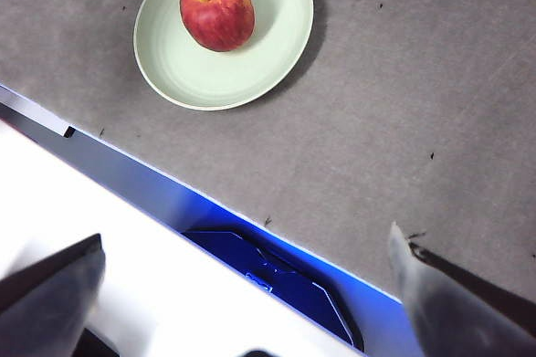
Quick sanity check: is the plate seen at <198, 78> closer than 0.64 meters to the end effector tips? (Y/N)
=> Y
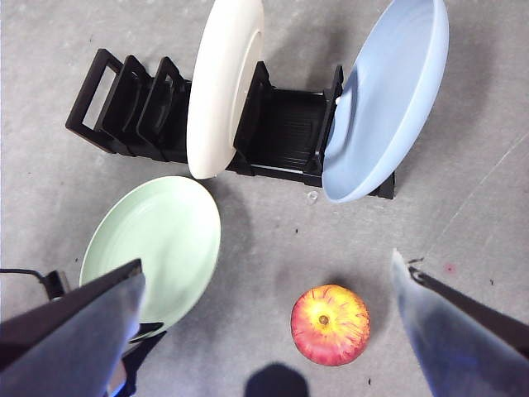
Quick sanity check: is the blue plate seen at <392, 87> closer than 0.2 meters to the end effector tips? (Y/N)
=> N
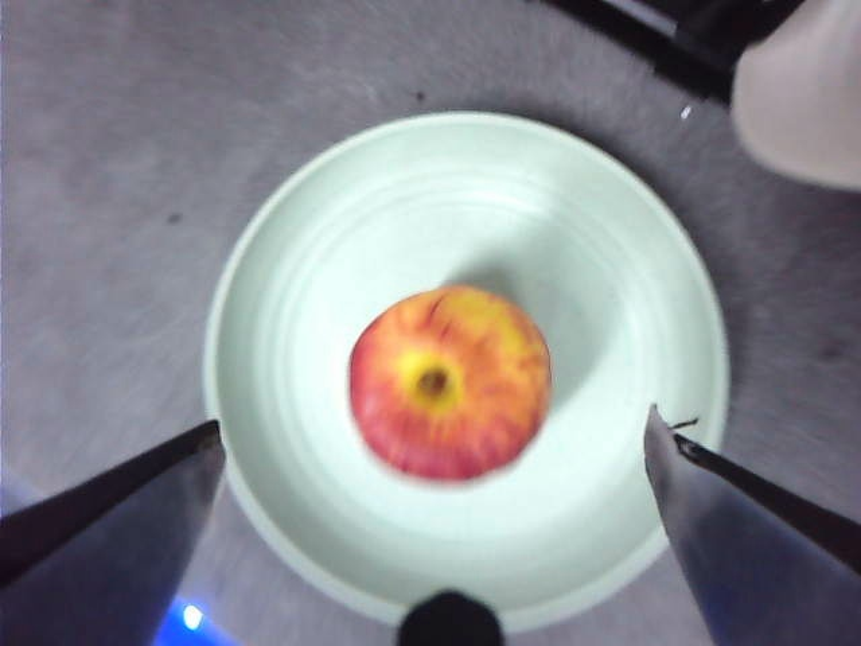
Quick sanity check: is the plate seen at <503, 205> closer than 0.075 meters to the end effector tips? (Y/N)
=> N
